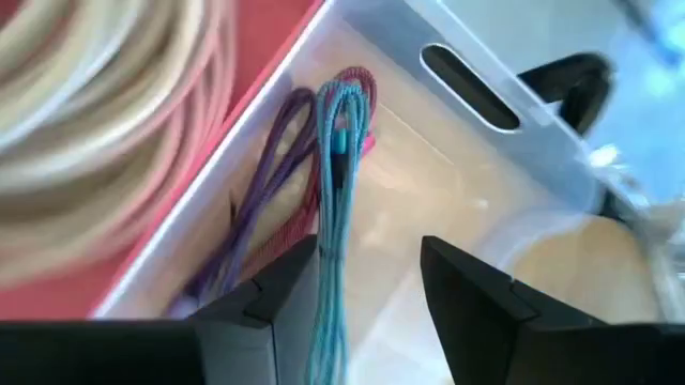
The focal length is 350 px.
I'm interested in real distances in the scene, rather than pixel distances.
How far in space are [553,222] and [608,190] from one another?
3.7cm

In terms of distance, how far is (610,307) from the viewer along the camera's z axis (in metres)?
0.207

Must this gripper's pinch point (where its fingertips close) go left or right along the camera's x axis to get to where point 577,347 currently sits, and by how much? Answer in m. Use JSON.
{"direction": "right", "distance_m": 0.022}

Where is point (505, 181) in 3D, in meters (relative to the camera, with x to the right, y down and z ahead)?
(0.102, -0.006, 0.216)

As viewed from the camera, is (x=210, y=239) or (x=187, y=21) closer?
(x=187, y=21)

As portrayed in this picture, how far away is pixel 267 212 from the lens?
0.546 ft

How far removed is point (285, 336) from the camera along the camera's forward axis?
0.065 m

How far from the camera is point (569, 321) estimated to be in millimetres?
58

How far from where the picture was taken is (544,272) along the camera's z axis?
19.8 cm

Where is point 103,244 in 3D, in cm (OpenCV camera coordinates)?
(-8.3, 1.9, 11.9)

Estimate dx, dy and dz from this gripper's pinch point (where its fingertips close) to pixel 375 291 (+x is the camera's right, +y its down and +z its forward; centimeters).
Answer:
(0.8, 3.8, 8.7)

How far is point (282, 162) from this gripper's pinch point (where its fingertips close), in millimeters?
77

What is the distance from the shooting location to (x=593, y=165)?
0.194 m

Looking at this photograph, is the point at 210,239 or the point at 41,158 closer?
the point at 41,158

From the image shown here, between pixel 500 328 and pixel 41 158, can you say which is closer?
pixel 500 328

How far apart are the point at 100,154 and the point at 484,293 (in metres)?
0.111

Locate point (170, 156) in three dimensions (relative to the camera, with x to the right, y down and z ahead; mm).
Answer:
(-61, -12, 123)

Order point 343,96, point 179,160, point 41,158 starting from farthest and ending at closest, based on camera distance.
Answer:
1. point 343,96
2. point 179,160
3. point 41,158

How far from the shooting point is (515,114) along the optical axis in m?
0.185

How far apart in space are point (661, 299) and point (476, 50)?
7.64 inches

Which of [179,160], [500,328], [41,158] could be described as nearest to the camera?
[500,328]

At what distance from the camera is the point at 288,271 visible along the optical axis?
77 millimetres

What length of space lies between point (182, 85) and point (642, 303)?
0.910 ft

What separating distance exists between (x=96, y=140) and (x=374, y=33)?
137mm

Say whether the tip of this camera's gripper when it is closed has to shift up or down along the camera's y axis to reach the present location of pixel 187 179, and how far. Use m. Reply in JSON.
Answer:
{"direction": "up", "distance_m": 0.023}

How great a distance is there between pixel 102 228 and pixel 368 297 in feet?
0.435

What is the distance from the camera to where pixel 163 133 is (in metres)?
0.121
